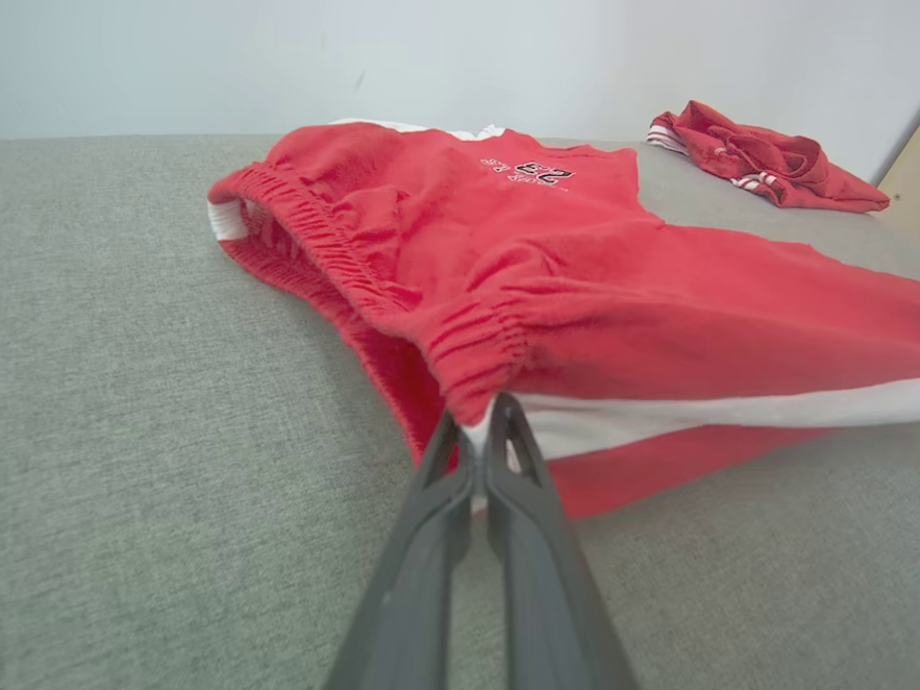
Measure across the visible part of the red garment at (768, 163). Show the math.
Physical size ≈ 26.1 cm
Opposite edges: (652, 125), (887, 203)
Size in pixels = √((887 − 652)² + (203 − 125)²) = 248 px
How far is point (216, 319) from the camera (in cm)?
18.9
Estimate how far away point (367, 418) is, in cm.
17.3
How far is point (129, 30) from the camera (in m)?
0.398
